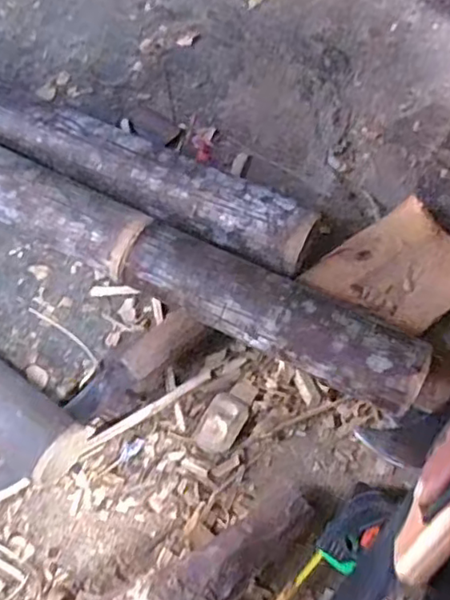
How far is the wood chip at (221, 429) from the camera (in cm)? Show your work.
Opposite edges: (237, 397), (203, 454)
True size ≈ 6.5 cm
Size in the image = √((237 - 203)² + (454 - 397)²) = 66 px
Focal length ≈ 600 px
Depth = focal length · true size / size in the image = 600 · 6.5 / 66 = 59.1 cm
